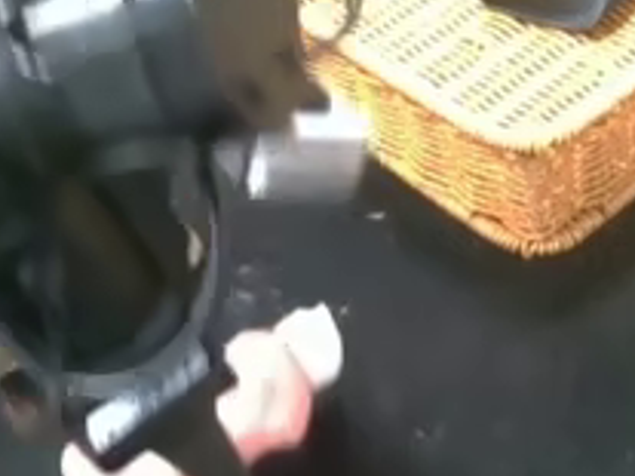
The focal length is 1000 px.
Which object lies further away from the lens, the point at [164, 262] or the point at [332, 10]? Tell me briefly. My answer is the point at [332, 10].
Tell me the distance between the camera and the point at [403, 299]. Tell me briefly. That's 0.440 metres.
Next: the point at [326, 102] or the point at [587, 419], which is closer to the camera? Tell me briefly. The point at [326, 102], by the look of it.
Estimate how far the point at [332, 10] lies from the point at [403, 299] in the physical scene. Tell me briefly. Looks like 0.211 metres.
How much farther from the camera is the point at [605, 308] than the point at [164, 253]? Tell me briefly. Around 0.122 metres, I think.
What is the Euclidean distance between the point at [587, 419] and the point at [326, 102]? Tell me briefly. 0.162 metres or so.
